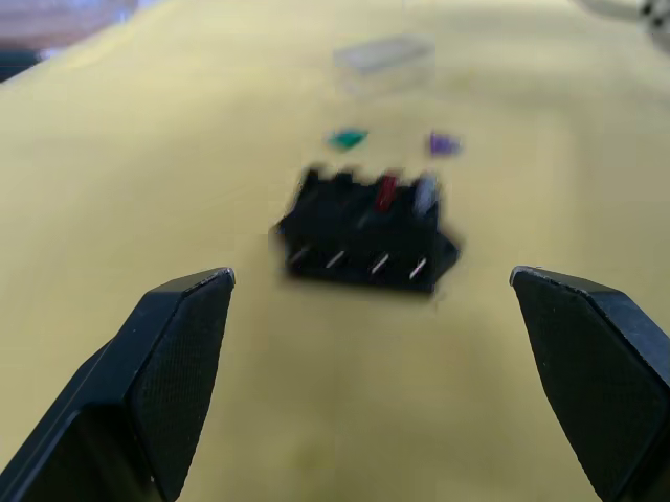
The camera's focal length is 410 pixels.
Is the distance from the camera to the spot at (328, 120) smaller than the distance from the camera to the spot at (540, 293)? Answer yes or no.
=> No
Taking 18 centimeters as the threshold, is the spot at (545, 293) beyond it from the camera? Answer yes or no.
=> No
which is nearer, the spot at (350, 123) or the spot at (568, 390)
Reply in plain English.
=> Of the spot at (350, 123) and the spot at (568, 390), the lower depth value goes to the spot at (568, 390).
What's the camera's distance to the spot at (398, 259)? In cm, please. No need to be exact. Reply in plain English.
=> Measured from the camera, the spot at (398, 259) is 16 centimeters away.
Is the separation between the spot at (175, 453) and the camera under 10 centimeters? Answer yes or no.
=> Yes
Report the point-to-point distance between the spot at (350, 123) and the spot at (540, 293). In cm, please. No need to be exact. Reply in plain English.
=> The spot at (350, 123) and the spot at (540, 293) sit about 21 centimeters from each other.
